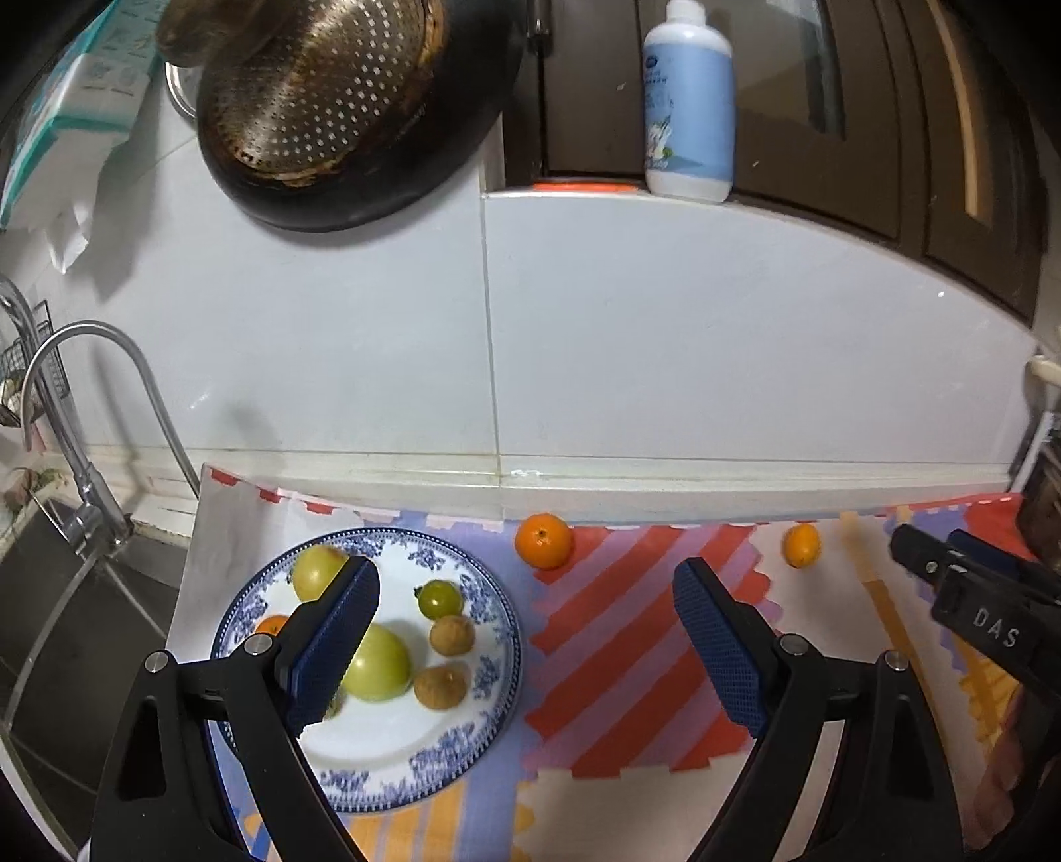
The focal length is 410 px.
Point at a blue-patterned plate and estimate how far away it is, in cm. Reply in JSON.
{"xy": [463, 750], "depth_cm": 17.2}
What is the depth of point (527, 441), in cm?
30.2
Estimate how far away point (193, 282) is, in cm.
23.5
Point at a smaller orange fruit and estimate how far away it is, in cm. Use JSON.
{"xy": [800, 546], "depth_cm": 26.3}
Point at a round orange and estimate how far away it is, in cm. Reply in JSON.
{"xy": [544, 541], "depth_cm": 27.7}
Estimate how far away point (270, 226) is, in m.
0.21
